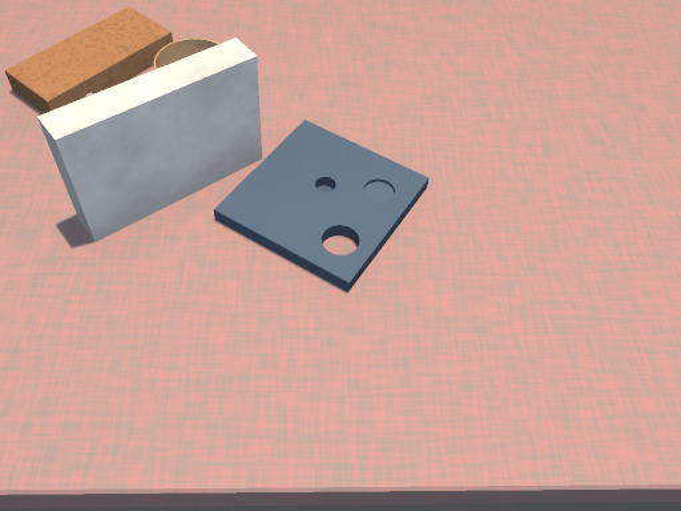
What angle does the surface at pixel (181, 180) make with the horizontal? approximately 90 degrees
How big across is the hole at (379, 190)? approximately 1.0 inches
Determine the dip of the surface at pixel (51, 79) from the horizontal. approximately 0 degrees
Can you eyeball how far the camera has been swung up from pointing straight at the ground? approximately 37 degrees
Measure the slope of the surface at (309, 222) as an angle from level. approximately 0 degrees
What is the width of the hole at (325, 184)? approximately 0.6 inches
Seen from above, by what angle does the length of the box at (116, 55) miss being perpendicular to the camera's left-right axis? approximately 35 degrees
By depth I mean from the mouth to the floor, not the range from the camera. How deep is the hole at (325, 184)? approximately 0.4 inches
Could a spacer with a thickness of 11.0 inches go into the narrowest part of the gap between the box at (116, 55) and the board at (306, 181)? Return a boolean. false
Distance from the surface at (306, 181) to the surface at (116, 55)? approximately 8.5 inches
